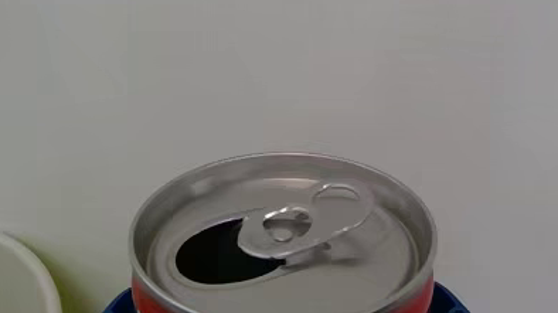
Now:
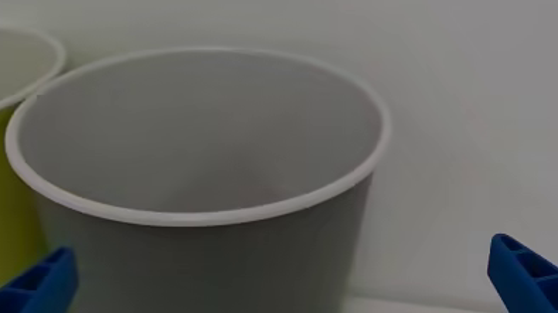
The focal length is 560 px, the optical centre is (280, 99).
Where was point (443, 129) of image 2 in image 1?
out of view
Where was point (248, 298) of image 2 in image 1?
out of view
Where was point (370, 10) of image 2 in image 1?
out of view
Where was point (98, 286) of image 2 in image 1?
out of view
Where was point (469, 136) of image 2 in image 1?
out of view
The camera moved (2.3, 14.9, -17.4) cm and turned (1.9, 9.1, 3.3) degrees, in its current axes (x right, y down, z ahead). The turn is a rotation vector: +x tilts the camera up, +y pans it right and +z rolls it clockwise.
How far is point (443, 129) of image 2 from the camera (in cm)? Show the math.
Same point in image 1: out of view, so can't triangulate
Depth ~ 42.9 cm
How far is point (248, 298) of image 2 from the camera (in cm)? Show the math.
Same point in image 1: out of view, so can't triangulate
Depth ~ 26.1 cm
